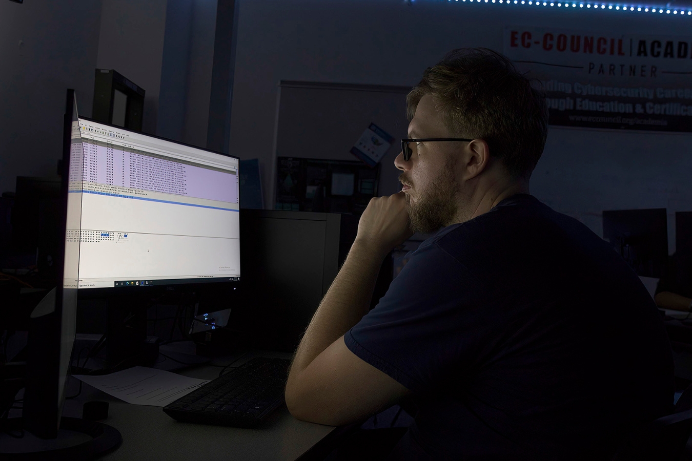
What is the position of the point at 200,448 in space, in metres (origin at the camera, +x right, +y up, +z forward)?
(-0.20, -0.31, 0.71)

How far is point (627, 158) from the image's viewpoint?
12.3 feet

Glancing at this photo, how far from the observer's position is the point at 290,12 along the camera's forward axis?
3854mm

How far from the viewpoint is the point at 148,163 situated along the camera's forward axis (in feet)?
3.63

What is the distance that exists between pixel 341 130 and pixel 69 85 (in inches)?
73.1

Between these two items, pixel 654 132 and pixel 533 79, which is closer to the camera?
pixel 533 79

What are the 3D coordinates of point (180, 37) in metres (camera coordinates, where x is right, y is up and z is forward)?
(-1.13, 1.32, 3.46)

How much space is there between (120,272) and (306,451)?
54cm

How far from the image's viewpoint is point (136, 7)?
3.08 metres

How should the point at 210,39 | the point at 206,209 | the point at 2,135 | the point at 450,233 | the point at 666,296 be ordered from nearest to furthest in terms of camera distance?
the point at 450,233, the point at 206,209, the point at 666,296, the point at 2,135, the point at 210,39

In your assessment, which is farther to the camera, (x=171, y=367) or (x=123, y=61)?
(x=123, y=61)

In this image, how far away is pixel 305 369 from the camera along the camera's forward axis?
33.6 inches

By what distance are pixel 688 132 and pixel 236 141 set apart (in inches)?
132

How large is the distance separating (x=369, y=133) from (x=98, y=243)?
9.88ft

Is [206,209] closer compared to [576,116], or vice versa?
[206,209]

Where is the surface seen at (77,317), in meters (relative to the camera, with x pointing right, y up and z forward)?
(-0.78, -0.26, 1.48)

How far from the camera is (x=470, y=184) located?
3.20ft

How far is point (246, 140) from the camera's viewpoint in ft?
12.7

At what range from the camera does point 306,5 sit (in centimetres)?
385

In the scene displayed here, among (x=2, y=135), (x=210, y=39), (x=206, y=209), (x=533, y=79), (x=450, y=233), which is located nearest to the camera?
(x=450, y=233)

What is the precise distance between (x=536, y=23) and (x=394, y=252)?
8.51ft

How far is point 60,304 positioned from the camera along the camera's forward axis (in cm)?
51

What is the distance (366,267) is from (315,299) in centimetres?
35
